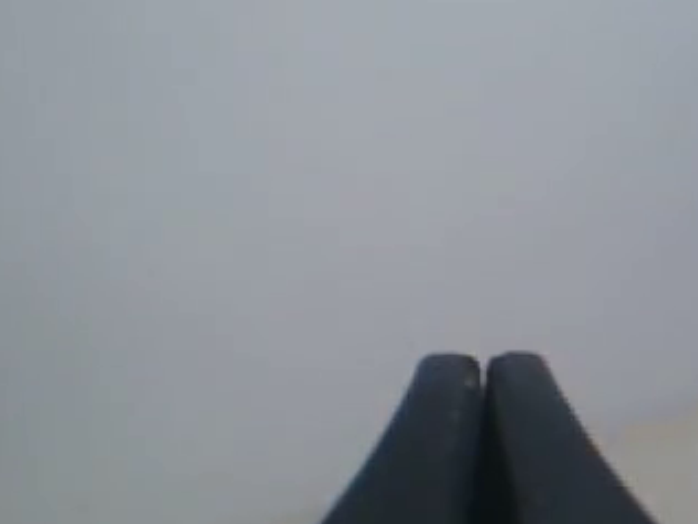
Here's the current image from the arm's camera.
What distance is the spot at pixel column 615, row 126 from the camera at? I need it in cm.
66.3
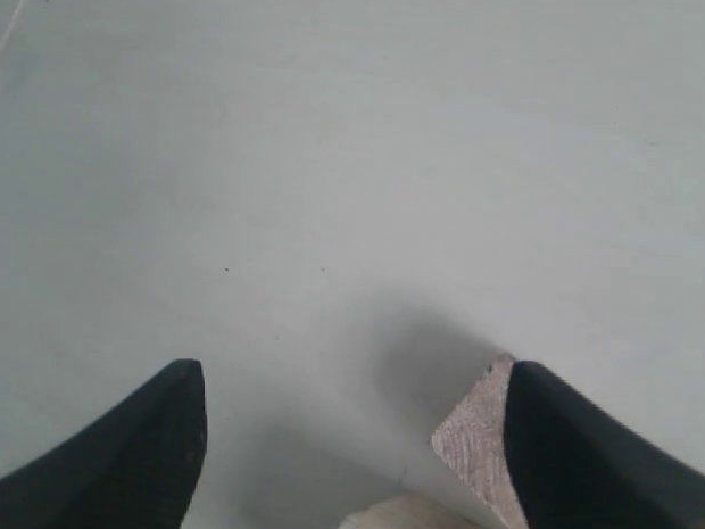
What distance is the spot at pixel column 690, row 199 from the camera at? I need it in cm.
24.8
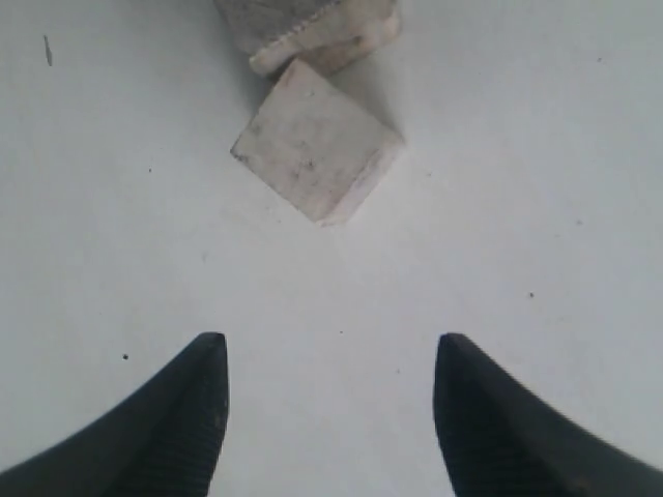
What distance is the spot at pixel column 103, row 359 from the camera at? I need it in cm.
22.6
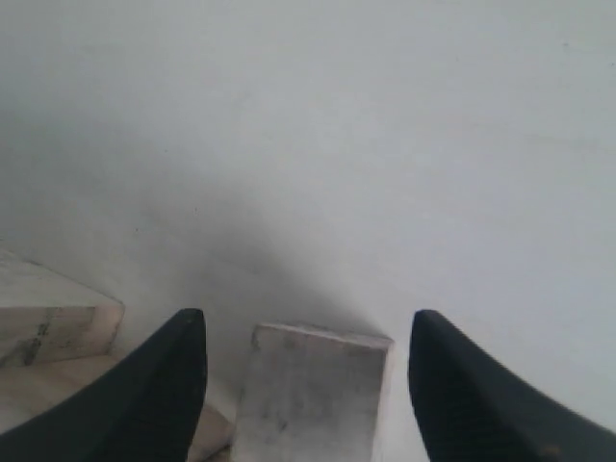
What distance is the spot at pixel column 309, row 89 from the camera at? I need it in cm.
19.1
